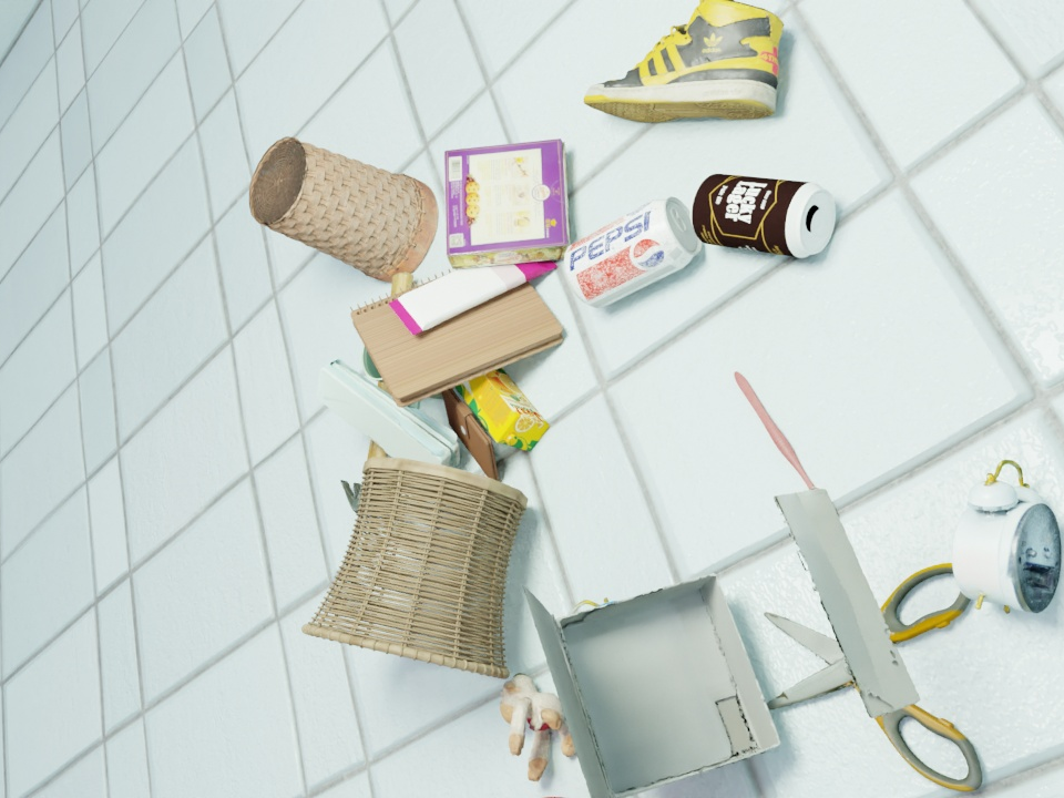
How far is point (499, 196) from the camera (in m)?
1.199
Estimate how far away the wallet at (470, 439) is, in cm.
121.4
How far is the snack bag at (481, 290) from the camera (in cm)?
121.4
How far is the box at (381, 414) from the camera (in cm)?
124.8
